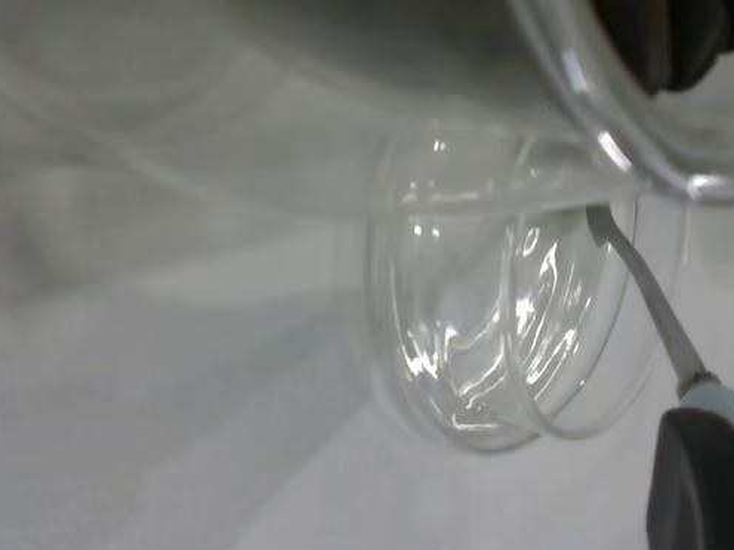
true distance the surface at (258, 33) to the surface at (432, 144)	4.9 centimetres
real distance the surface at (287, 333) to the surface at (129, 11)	5.9 centimetres
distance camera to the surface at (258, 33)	13.7 centimetres
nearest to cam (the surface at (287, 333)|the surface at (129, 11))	the surface at (129, 11)
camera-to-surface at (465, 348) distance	19.7 centimetres
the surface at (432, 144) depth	17.5 centimetres
